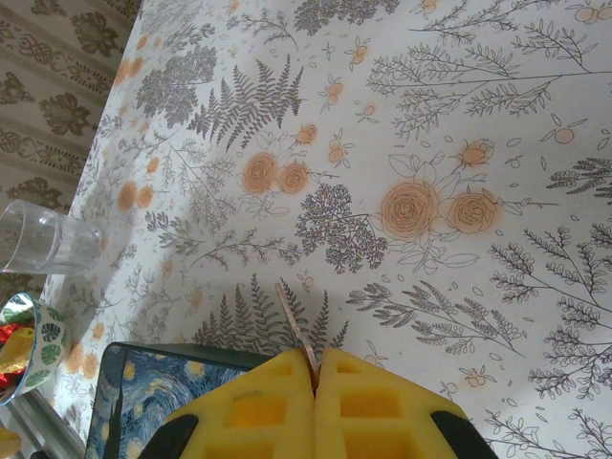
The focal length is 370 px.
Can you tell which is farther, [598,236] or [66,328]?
[66,328]

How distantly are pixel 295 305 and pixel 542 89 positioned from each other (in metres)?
0.22

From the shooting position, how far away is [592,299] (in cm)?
18.8

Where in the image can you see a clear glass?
[38,240]

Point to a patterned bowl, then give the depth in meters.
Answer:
(24, 345), 0.438 meters

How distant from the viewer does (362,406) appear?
0.236 ft

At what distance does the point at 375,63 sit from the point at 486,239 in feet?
0.55

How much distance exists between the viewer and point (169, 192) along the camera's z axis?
41.2 centimetres

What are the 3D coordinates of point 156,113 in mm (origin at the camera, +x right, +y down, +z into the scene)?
(-192, -146, 468)

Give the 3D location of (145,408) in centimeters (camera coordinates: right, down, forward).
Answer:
(-10.7, 11.8, 24.3)

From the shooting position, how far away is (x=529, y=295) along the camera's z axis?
0.20 metres

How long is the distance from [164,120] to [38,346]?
0.29 metres

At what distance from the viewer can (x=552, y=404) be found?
18.8 centimetres

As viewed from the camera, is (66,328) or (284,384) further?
(66,328)

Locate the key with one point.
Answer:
(292, 321)

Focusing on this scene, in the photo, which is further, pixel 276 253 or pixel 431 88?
pixel 276 253

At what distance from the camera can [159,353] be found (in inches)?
9.76

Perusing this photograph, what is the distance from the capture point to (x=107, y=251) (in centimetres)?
45.7

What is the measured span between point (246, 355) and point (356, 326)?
0.273ft

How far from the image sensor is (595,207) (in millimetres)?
197
